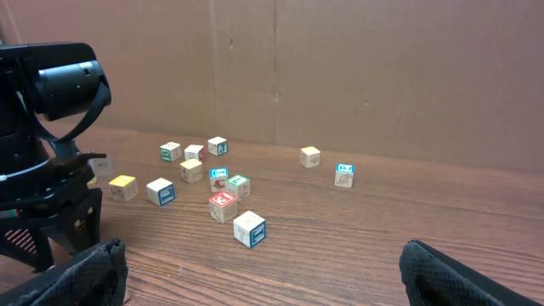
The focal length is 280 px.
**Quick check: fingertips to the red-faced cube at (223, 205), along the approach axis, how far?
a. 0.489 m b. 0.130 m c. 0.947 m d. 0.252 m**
d

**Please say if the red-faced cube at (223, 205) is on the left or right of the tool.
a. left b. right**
a

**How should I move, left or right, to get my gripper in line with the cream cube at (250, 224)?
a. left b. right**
a

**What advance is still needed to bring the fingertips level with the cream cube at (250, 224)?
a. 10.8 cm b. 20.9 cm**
b

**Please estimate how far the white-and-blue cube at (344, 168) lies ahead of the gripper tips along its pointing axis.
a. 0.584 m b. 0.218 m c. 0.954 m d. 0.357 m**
d

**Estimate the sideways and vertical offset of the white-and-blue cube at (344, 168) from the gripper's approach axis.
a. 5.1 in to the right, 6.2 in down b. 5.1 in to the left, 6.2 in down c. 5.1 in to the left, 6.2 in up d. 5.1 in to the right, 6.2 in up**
a

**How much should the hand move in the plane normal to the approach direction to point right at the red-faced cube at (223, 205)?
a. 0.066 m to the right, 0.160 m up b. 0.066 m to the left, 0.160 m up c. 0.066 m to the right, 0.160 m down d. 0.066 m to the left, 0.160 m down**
d

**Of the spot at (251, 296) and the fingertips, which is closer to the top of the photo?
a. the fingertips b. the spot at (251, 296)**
a

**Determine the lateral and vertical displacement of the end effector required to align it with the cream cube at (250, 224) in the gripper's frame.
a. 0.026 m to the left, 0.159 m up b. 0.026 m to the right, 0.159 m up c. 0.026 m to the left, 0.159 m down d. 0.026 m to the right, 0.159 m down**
c

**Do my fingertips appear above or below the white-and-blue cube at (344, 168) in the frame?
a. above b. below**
b

